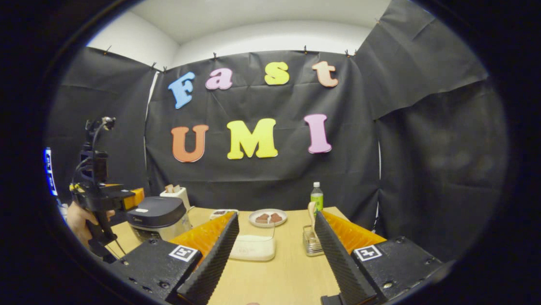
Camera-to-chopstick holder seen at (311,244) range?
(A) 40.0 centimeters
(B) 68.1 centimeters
(A) 40.0 centimeters
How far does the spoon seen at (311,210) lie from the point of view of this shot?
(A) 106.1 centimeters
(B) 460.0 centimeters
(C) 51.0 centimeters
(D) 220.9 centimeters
(C) 51.0 centimeters
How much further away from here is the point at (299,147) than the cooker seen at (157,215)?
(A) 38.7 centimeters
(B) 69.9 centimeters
(B) 69.9 centimeters
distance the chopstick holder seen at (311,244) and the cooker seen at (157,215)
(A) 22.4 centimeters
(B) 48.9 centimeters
(B) 48.9 centimeters
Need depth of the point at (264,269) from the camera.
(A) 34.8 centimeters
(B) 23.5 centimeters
(A) 34.8 centimeters
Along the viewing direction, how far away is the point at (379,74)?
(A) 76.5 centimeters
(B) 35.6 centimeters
(A) 76.5 centimeters
